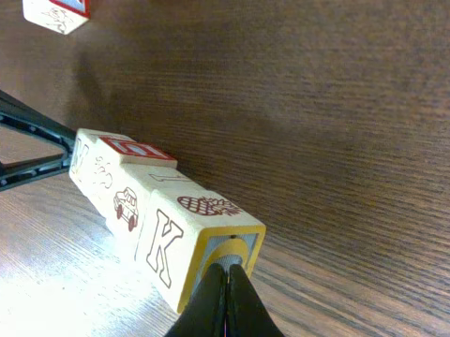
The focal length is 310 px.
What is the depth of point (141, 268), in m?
0.110
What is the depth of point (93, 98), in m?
0.214
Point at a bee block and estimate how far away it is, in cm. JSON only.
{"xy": [200, 232], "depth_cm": 9.2}
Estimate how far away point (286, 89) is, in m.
0.134
